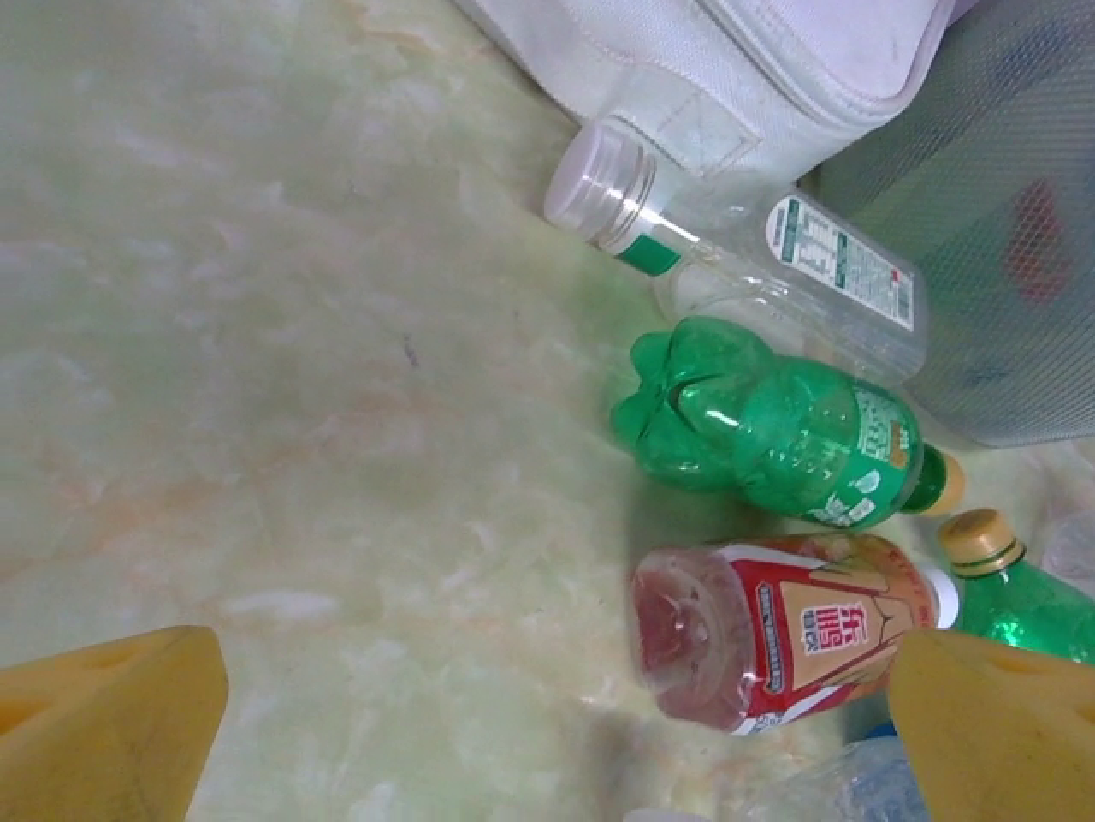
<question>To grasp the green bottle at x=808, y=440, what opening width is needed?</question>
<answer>Close to 6 cm.</answer>
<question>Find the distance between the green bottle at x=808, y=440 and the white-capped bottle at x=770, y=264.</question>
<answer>Looks like 7 cm.</answer>
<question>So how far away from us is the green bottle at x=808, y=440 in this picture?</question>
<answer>The green bottle at x=808, y=440 sits about 23 cm away.</answer>
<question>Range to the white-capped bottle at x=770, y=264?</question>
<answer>Roughly 25 cm.</answer>
